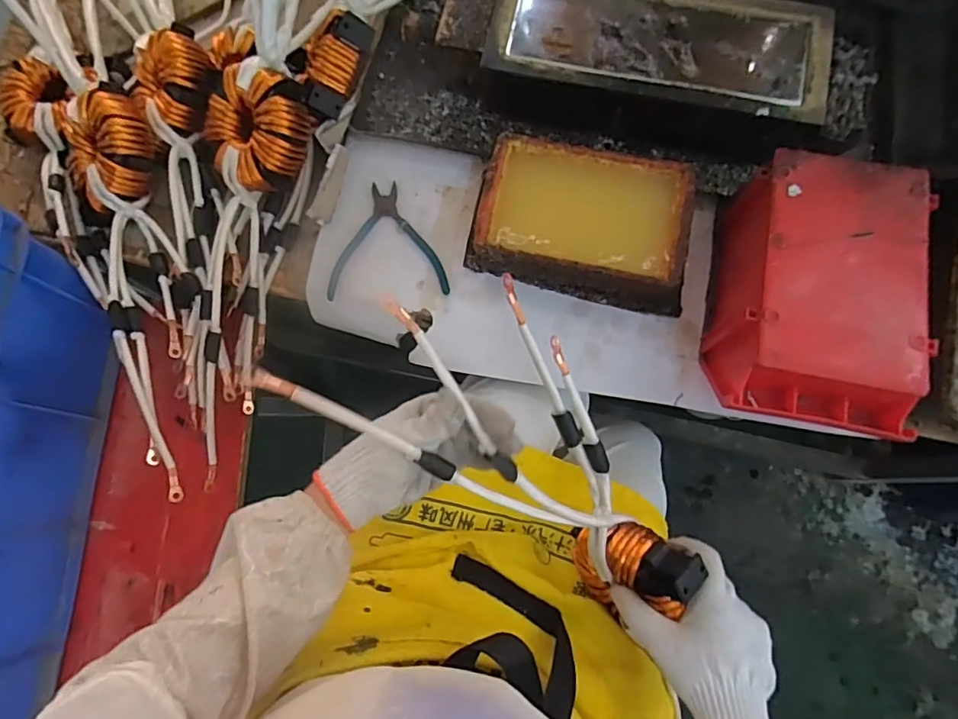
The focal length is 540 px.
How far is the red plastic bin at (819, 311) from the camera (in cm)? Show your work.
Endpoints: (819, 154), (819, 424)
Physical size ≈ 25.1 cm
Size in pixels = 424 - 154 = 270 px
Depth = focal length · physical size / size in pixels = 540 · 25.1 / 270 = 50.2 cm
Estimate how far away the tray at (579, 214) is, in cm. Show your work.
Endpoints: (477, 204), (689, 241)
Physical size ≈ 22.3 cm
Size in pixels = √((689 - 477)² + (241 - 204)²) = 215 px
Depth = focal length · physical size / size in pixels = 540 · 22.3 / 215 = 56.0 cm
